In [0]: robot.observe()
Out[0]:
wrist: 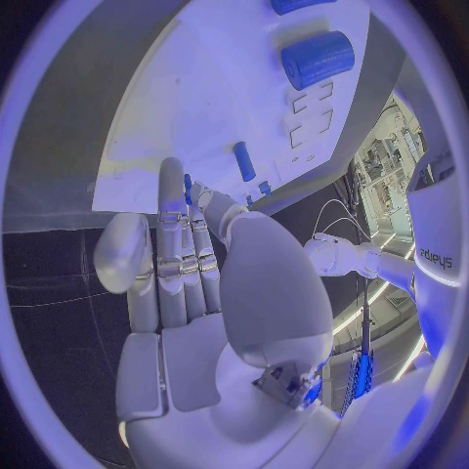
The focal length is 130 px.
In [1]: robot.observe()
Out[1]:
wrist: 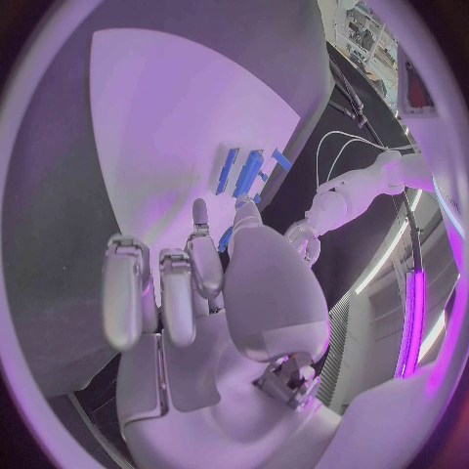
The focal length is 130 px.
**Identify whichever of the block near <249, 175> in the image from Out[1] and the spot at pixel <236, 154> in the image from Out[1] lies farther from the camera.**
the block near <249, 175> in the image from Out[1]

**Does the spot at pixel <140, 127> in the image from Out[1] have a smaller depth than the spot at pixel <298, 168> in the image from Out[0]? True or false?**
true

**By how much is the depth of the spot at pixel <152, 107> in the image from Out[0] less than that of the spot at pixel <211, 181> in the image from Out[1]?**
3.2 inches

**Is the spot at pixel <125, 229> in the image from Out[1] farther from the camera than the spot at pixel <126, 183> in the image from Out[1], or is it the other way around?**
the spot at pixel <125, 229> in the image from Out[1]

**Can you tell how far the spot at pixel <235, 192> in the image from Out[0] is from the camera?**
11.6 inches

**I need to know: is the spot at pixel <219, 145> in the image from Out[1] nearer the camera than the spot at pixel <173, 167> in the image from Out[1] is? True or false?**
false

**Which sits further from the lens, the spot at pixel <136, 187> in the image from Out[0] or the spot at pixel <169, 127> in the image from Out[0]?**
the spot at pixel <136, 187> in the image from Out[0]

